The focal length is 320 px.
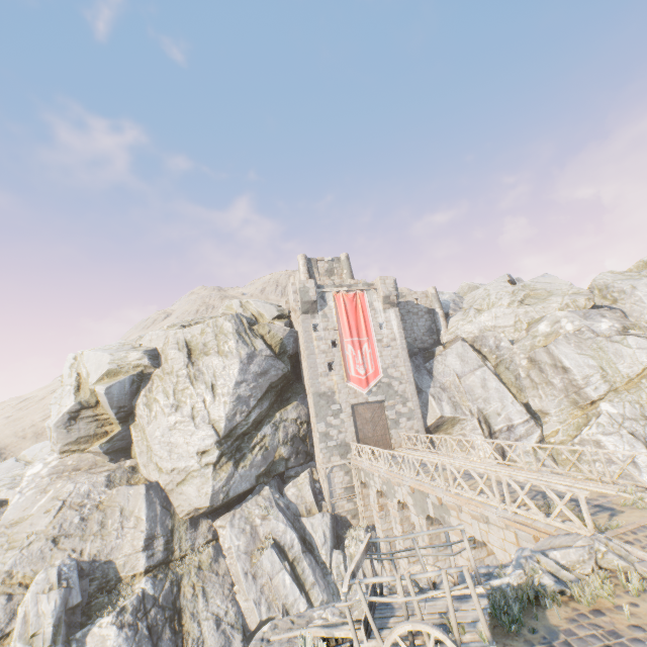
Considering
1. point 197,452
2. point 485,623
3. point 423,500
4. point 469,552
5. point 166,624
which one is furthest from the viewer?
point 197,452

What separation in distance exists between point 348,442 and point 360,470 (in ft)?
7.52

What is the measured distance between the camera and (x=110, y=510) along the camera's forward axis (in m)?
20.7

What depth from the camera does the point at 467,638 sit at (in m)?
4.44

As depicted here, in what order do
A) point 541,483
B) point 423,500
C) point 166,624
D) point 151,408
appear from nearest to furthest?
point 541,483, point 423,500, point 166,624, point 151,408

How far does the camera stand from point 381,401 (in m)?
26.9

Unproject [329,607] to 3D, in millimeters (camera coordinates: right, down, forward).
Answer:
(118, 6009, 6855)

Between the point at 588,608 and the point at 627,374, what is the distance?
23231 millimetres

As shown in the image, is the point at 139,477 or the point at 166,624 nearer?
the point at 166,624

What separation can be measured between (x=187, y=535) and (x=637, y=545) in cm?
2219

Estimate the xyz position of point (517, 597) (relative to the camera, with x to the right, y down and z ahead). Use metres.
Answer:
(3.83, 5.43, 6.40)

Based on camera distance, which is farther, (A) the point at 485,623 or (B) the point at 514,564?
(B) the point at 514,564

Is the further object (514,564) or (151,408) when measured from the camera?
(151,408)

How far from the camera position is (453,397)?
28328 millimetres

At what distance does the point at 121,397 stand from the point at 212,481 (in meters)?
9.91

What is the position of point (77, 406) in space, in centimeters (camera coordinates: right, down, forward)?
(-1885, 638, 2477)

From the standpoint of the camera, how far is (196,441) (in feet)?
73.1

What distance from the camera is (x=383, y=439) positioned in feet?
85.5

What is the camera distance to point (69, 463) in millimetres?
23938

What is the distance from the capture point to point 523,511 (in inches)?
380

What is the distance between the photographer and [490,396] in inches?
1078

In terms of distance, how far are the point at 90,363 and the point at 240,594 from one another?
2068 centimetres

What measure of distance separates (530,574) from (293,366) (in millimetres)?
23070
